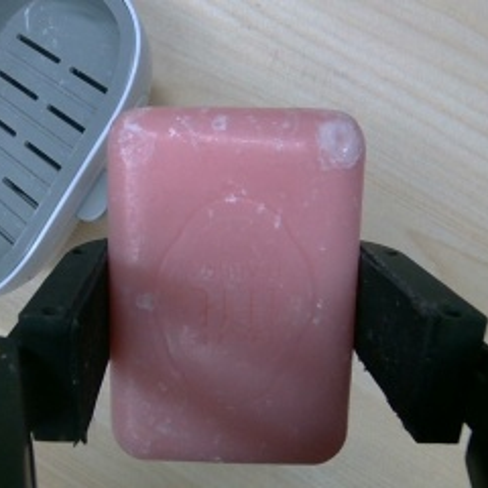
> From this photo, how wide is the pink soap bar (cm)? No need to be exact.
5 cm
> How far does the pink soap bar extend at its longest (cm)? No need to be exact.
7 cm
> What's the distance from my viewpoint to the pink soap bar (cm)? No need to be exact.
8 cm
